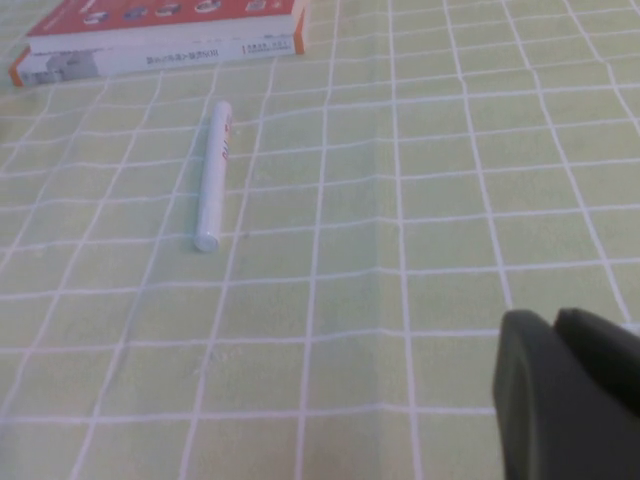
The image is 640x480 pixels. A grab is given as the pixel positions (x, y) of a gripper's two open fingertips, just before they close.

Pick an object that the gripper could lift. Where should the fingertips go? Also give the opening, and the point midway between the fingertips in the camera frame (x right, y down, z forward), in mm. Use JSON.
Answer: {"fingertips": [[190, 176], [244, 167]], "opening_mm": 36, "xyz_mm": [-61, -48, 391]}

